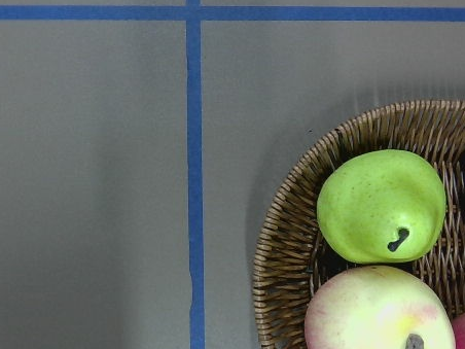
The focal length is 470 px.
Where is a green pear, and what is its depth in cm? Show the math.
Pixel: (381, 209)
Endpoints: (317, 206), (445, 206)
Size in pixels = 445 - 317 = 128 px
Real size: about 7.4 cm
Distance = focal length * real size / size in pixels = 470 * 7.4 / 128 = 27.2 cm
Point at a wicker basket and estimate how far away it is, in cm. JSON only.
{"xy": [442, 131], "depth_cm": 31.4}
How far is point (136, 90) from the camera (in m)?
0.333
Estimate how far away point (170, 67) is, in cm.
33.4
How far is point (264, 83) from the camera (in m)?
0.338
